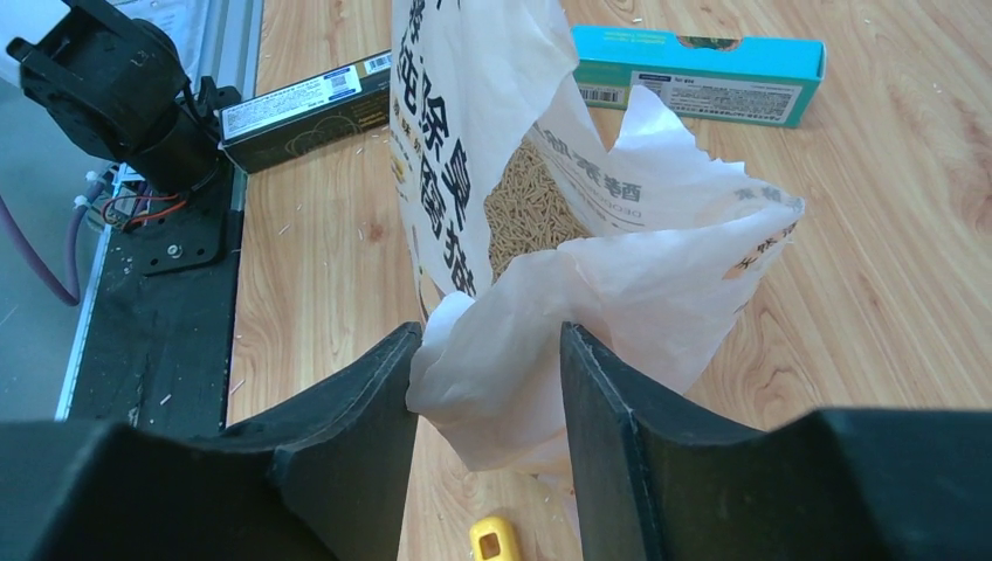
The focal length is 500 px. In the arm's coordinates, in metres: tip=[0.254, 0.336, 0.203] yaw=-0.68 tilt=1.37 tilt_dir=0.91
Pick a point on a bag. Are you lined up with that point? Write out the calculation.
Bag: at (473, 55)
Spot straight below the gripper: (470, 338)
Offset right in the image ≈ 0.009 m
Offset up in the image ≈ 0.041 m
Image right, in the arm's axes = (cos(yaw), sin(yaw)) = (cos(-0.68), sin(-0.68)) = (0.778, -0.629)
Image up, in the arm's axes = (-sin(yaw), cos(yaw)) = (0.629, 0.778)
Move = offset right · image right + offset up · image up = 0.009 · (0.778, -0.629) + 0.041 · (0.629, 0.778) = (0.033, 0.026) m
New position = tip + move = (0.254, 0.336) + (0.033, 0.026) = (0.287, 0.362) m
Distance to move = √(0.033² + 0.026²) = 0.042 m
Lined up (within 0.02 m)? 0.042 ≥ 0.02, so no
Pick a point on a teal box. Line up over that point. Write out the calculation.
Teal box: at (745, 81)
Spot straight below the gripper: (470, 338)
Offset right in the image ≈ 0.177 m
Offset up in the image ≈ 0.245 m
Image right, in the arm's axes = (cos(yaw), sin(yaw)) = (cos(-0.68), sin(-0.68)) = (0.778, -0.629)
Image up, in the arm's axes = (-sin(yaw), cos(yaw)) = (0.629, 0.778)
Move = offset right · image right + offset up · image up = 0.177 · (0.778, -0.629) + 0.245 · (0.629, 0.778) = (0.292, 0.079) m
New position = tip + move = (0.254, 0.336) + (0.292, 0.079) = (0.546, 0.415) m
Distance to move = √(0.292² + 0.079²) = 0.302 m
Lined up before the move (within 0.02 m)? 0.302 ≥ 0.02, so no
